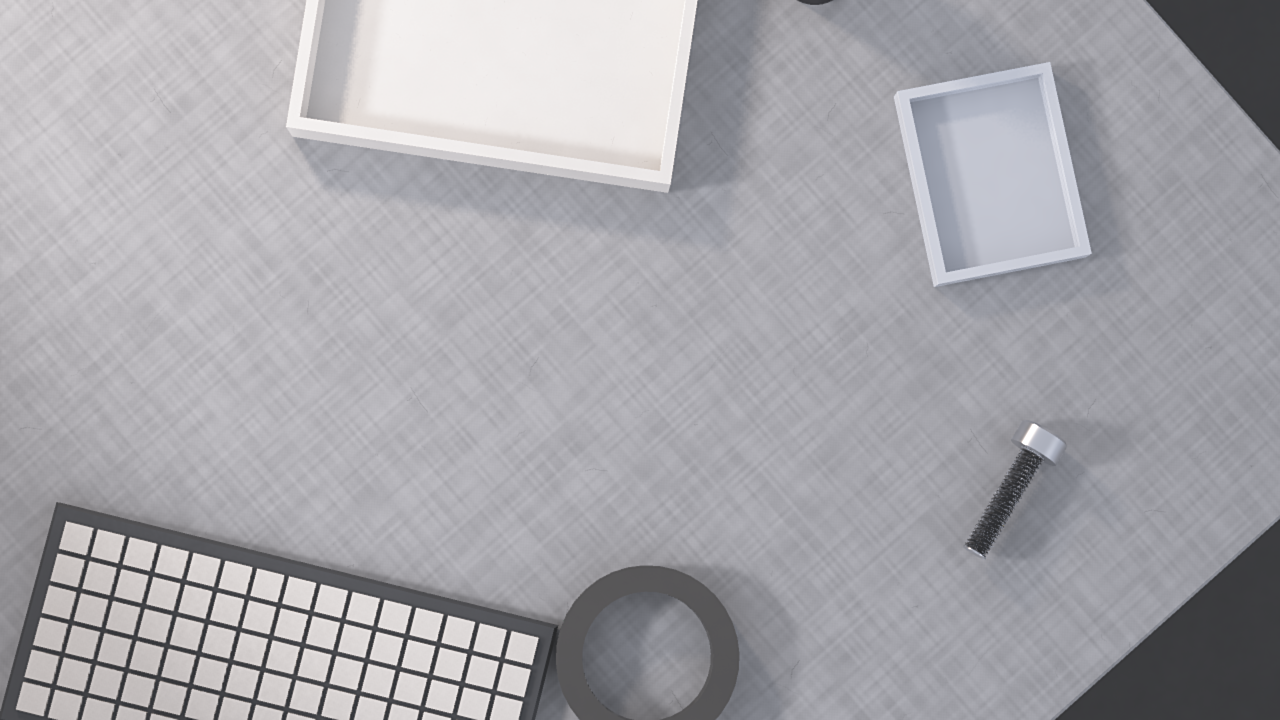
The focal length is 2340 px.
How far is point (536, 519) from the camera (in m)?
1.38
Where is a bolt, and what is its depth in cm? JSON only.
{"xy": [1015, 482], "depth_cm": 137.2}
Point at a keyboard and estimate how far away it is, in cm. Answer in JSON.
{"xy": [252, 637], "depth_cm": 135.4}
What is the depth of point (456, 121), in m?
1.40
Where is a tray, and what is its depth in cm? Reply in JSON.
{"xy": [992, 174], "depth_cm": 140.6}
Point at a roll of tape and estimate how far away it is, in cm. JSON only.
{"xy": [663, 584], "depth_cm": 135.8}
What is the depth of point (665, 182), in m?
1.37
